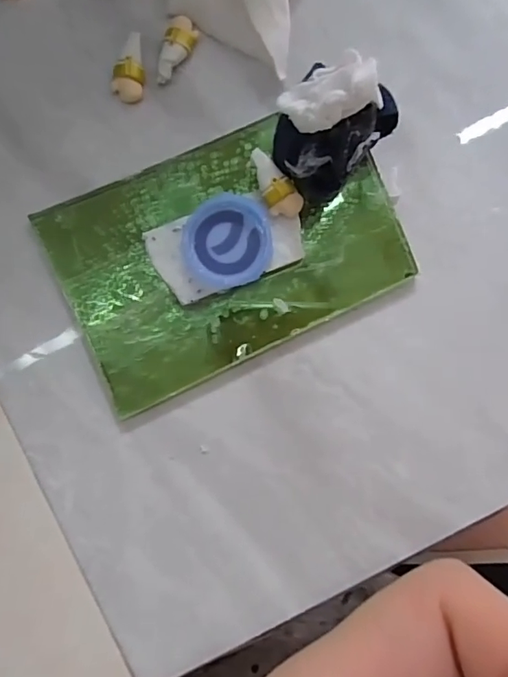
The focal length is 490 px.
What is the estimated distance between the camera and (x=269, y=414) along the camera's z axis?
0.501 ft

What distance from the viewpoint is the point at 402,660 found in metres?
0.094

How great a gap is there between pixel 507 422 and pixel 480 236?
5.8 cm

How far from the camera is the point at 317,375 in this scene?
15.3cm

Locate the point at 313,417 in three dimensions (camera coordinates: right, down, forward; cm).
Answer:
(1.8, 2.4, 15.3)

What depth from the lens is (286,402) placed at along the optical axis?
153mm

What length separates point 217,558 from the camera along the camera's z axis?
15.1 cm

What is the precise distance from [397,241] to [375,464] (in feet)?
0.226

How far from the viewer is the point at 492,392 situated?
15.3 centimetres

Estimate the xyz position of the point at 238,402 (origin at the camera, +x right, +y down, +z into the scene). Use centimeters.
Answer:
(-0.5, 2.0, 15.2)

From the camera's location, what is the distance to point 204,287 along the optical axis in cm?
14.5

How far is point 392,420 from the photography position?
15.4 cm

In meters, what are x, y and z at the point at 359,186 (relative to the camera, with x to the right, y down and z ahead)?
(0.032, -0.047, 0.149)

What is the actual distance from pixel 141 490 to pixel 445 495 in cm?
9.3

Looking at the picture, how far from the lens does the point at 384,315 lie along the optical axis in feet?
0.507

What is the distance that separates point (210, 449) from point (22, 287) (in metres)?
0.079

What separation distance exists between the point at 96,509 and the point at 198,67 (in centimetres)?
14.4

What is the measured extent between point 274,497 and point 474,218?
4.22 inches
